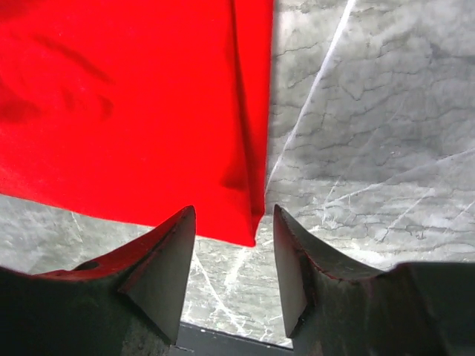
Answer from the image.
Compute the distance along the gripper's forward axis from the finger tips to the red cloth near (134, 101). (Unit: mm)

The axial distance from the jaws to the red cloth is 44 mm.

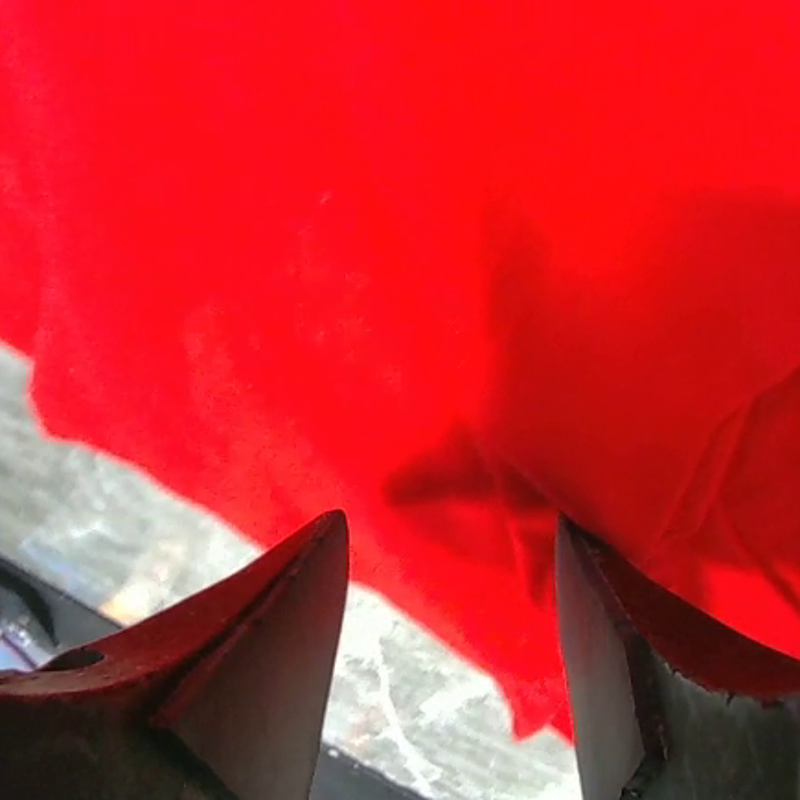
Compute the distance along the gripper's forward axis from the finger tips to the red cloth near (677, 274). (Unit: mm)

The axial distance from the jaws to the red cloth is 6 mm.

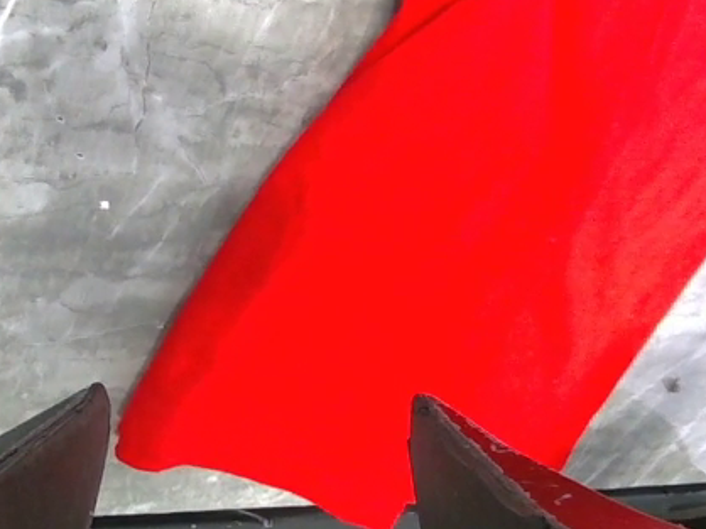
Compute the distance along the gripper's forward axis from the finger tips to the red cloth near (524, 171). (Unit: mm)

The axial distance from the jaws to the red cloth is 115 mm.

